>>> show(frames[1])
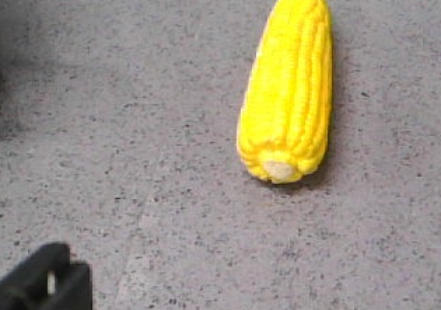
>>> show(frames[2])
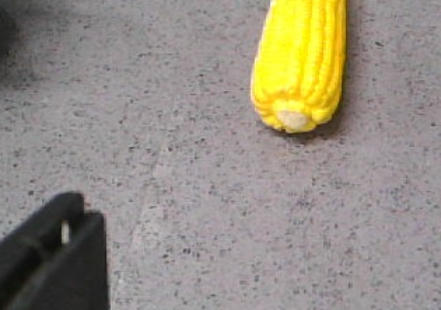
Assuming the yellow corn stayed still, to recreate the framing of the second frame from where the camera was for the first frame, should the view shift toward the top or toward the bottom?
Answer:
Toward the bottom
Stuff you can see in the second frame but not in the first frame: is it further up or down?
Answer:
Down
